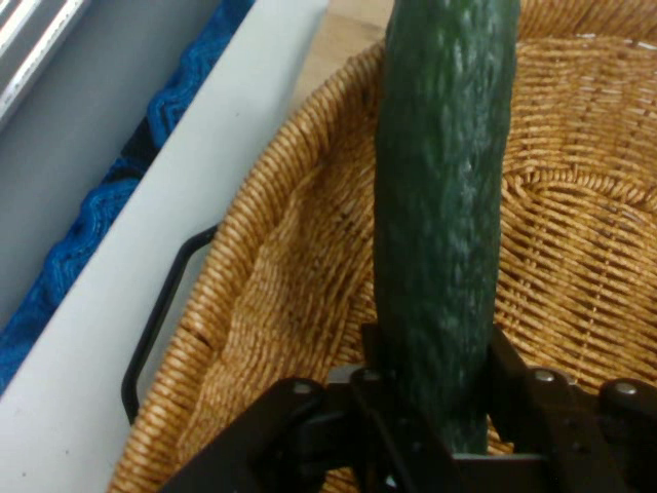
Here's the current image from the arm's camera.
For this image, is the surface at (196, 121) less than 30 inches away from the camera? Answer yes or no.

Yes

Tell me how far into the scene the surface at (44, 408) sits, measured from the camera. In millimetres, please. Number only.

278

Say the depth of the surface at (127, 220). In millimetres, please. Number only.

297

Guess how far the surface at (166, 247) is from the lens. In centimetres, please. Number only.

29.7

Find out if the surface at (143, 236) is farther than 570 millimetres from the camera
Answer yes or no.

No

